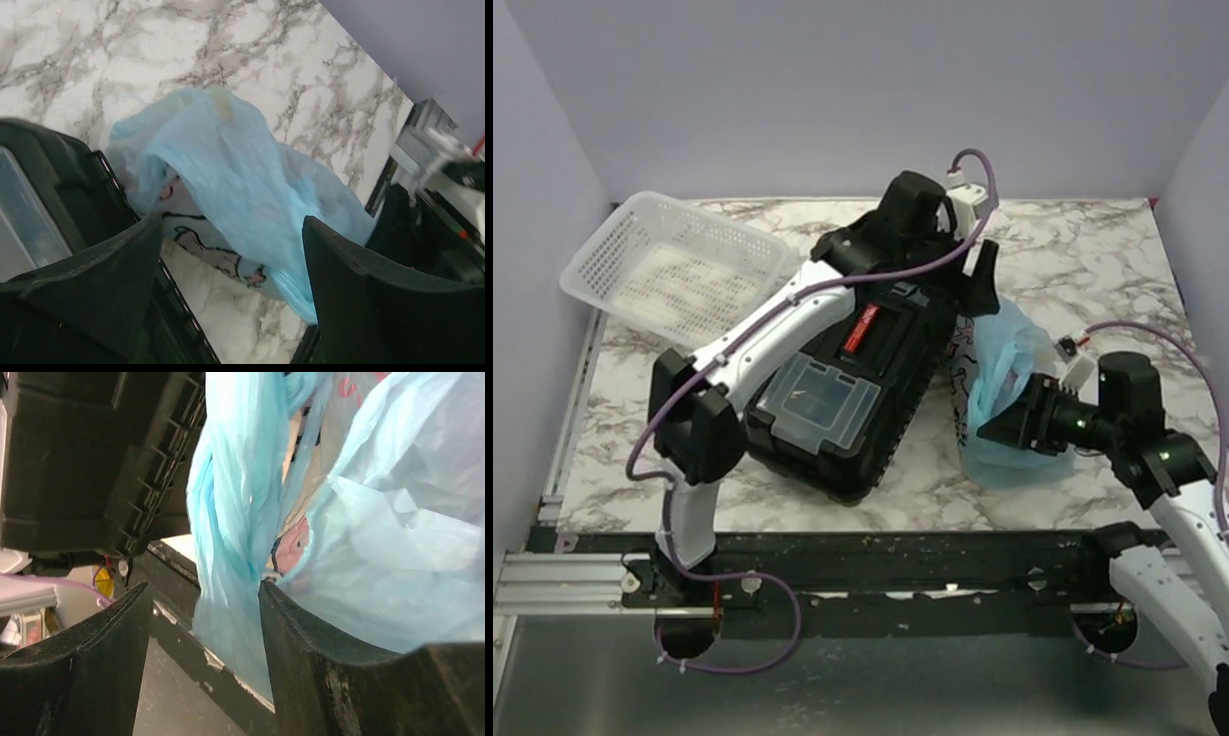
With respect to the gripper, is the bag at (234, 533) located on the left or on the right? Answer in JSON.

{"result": "right"}

